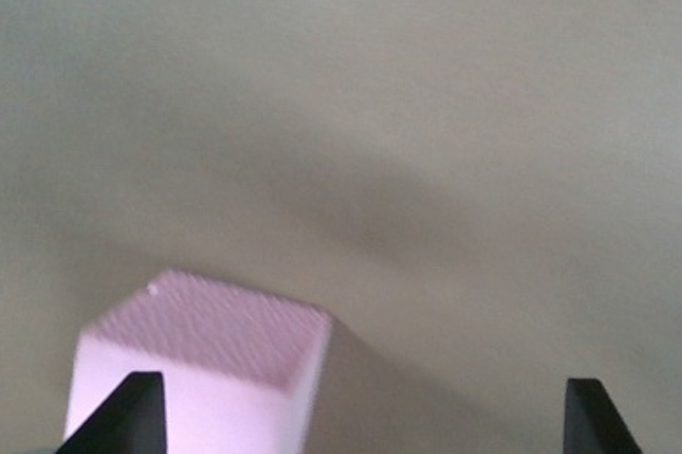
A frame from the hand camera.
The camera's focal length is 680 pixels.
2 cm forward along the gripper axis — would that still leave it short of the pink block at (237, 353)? Yes
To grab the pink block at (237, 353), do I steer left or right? left
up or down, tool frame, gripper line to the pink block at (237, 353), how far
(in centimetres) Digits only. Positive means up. +0.2
